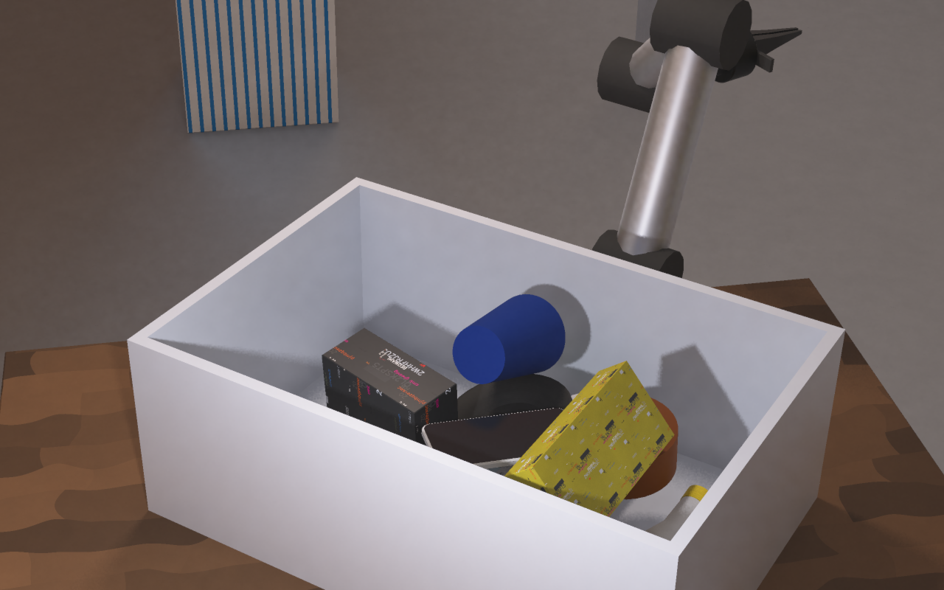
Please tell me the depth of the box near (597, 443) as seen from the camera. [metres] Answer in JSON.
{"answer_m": 1.49}
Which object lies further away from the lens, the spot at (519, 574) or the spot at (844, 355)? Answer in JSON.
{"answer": "spot at (844, 355)"}
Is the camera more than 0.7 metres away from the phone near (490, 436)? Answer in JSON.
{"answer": true}
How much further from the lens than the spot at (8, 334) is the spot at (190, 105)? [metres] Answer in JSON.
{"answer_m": 0.70}
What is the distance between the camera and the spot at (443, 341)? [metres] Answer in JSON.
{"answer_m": 1.90}
